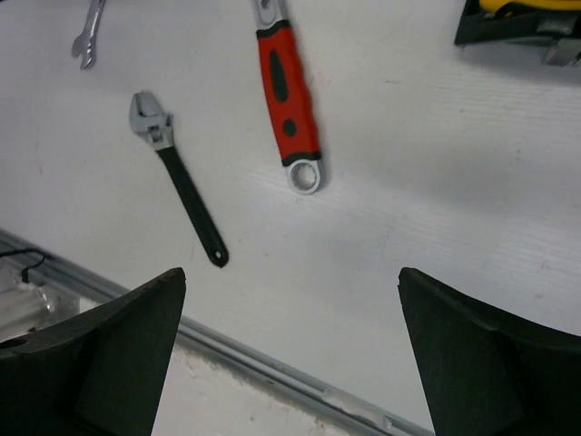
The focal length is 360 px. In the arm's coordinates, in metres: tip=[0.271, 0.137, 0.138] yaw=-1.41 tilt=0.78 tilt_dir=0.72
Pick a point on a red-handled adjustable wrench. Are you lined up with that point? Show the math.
Red-handled adjustable wrench: at (287, 93)
Going straight down, the gripper lands at: (380, 216)
Error right in the image ≈ -0.070 m
Error up in the image ≈ 0.093 m
Image right, in the arm's axes = (cos(yaw), sin(yaw)) = (cos(-1.41), sin(-1.41)) = (0.160, -0.987)
Image up, in the arm's axes = (-sin(yaw), cos(yaw)) = (0.987, 0.160)
Move = error right · image right + error up · image up = -0.070 · (0.160, -0.987) + 0.093 · (0.987, 0.160) = (0.081, 0.084) m
New position = tip + move = (0.271, 0.137) + (0.081, 0.084) = (0.352, 0.221) m
Distance to move = √(0.081² + 0.084²) = 0.117 m
Lined up (within 0.02 m)? 0.117 ≥ 0.02, so no
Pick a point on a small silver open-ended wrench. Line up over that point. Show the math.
Small silver open-ended wrench: at (85, 43)
Going straight down, the gripper lands at: (380, 216)
Error right in the image ≈ -0.317 m
Error up in the image ≈ 0.163 m
Image right, in the arm's axes = (cos(yaw), sin(yaw)) = (cos(-1.41), sin(-1.41)) = (0.160, -0.987)
Image up, in the arm's axes = (-sin(yaw), cos(yaw)) = (0.987, 0.160)
Move = error right · image right + error up · image up = -0.317 · (0.160, -0.987) + 0.163 · (0.987, 0.160) = (0.110, 0.339) m
New position = tip + move = (0.271, 0.137) + (0.110, 0.339) = (0.381, 0.476) m
Distance to move = √(0.110² + 0.339²) = 0.356 m
Lined up already (within 0.02 m)? 0.356 ≥ 0.02, so no
